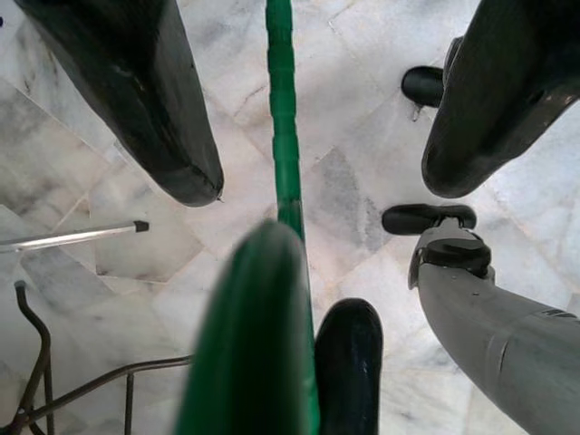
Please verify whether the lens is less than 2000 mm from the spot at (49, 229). yes
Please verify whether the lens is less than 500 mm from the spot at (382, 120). no
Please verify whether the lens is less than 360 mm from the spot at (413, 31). no
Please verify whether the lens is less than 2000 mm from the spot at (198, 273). yes
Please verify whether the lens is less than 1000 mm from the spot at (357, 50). yes
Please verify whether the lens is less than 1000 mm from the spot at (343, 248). yes
